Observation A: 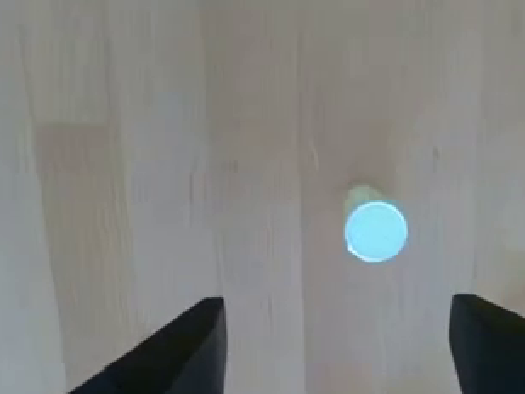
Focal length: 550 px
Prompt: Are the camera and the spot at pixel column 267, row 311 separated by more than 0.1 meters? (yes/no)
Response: yes

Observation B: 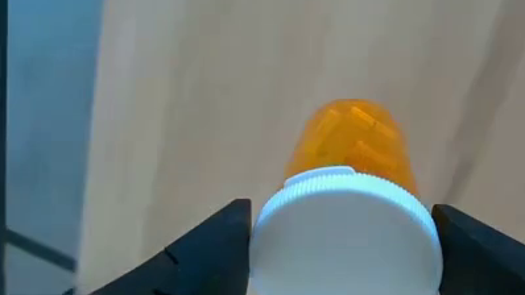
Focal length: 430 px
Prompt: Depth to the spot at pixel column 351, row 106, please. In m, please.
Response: 0.147

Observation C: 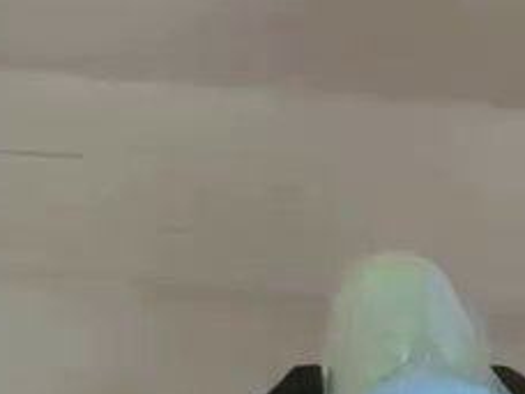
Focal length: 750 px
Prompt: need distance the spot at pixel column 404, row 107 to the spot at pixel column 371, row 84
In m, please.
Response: 0.009

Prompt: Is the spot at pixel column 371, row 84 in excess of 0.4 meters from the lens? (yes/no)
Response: no

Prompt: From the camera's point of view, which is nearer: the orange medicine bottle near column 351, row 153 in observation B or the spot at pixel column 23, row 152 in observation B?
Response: orange medicine bottle near column 351, row 153 in observation B

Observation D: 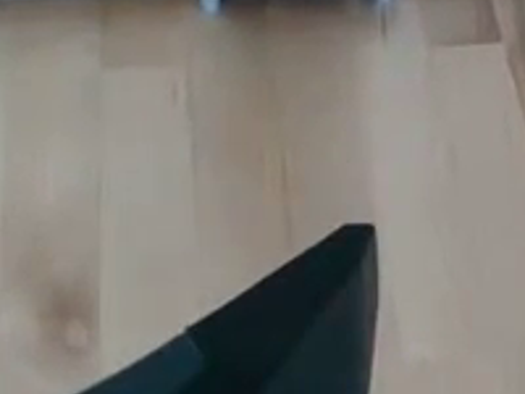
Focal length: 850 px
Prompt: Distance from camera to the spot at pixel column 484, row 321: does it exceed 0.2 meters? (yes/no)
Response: yes

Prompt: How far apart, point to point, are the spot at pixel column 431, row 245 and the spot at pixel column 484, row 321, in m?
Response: 0.050

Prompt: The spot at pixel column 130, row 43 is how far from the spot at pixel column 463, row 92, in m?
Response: 0.196

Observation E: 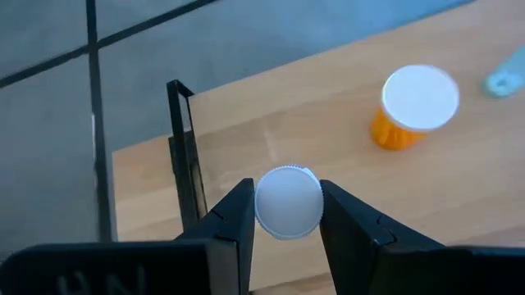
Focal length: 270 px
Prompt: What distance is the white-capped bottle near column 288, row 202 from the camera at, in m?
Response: 0.096

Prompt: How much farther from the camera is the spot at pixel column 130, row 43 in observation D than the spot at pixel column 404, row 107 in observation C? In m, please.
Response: 0.351

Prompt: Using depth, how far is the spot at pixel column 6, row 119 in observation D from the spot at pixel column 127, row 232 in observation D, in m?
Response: 0.096

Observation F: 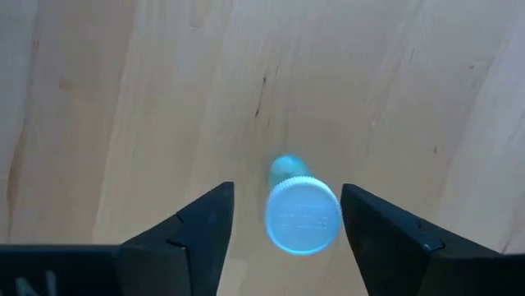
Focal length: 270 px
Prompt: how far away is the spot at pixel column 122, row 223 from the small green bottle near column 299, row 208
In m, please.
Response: 0.117

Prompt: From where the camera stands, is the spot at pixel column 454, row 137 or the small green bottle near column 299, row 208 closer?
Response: small green bottle near column 299, row 208

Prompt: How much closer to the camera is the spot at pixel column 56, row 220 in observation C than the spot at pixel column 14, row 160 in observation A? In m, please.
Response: 0.121

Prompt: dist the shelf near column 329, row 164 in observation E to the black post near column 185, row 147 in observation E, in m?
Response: 0.129

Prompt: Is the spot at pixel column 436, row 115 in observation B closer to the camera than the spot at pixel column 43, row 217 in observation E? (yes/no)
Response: yes

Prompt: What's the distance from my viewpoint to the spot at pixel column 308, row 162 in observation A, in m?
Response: 0.291

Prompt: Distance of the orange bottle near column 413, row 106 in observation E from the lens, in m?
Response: 0.171

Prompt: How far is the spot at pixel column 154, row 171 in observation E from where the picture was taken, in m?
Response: 0.436

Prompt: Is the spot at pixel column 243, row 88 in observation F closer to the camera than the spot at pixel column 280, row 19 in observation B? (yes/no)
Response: yes

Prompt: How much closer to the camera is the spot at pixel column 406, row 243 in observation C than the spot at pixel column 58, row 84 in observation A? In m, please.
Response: 0.124

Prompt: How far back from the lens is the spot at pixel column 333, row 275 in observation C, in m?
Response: 0.178

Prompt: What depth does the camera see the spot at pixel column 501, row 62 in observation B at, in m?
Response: 0.298

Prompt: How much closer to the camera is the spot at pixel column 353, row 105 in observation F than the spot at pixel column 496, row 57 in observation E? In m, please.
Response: 0.091

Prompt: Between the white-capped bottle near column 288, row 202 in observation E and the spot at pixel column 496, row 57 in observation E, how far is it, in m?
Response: 0.258

